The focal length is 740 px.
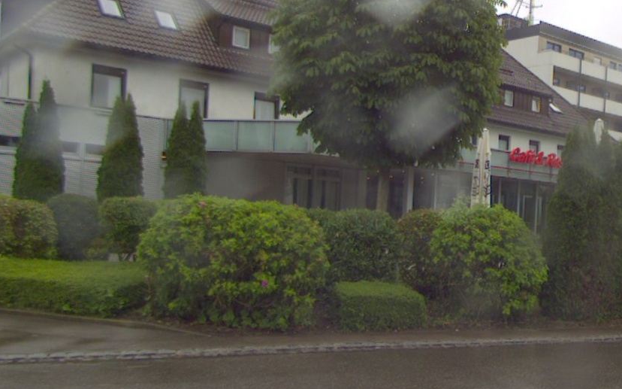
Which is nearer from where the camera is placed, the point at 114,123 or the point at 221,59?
the point at 114,123

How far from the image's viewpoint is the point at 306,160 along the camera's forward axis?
89.3ft

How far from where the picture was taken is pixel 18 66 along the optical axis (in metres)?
28.1

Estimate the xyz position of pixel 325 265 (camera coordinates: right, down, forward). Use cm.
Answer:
(25, 109, 1200)

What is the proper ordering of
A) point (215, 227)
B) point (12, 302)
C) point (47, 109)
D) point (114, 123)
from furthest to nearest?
1. point (114, 123)
2. point (47, 109)
3. point (12, 302)
4. point (215, 227)

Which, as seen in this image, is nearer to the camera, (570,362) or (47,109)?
(570,362)

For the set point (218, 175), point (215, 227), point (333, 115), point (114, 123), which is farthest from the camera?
point (218, 175)

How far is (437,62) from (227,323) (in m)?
7.00

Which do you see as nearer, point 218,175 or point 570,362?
point 570,362

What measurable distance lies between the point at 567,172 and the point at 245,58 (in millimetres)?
21621

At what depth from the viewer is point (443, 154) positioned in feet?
52.5

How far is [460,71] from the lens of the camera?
14.8 metres

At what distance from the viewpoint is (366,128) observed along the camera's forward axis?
47.5ft

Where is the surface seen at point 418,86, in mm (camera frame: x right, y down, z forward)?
(2105, -2022, 14271)

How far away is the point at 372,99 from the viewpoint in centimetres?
1408

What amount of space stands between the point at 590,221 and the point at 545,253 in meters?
0.85

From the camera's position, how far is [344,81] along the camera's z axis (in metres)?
14.3

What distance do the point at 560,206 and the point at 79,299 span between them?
7022mm

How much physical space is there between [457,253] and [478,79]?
5.55m

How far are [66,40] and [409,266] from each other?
1828 centimetres

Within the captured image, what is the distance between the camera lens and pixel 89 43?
90.2ft

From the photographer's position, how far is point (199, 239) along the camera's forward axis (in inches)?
390

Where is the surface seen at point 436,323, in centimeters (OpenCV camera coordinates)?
(178, 175, 1029)
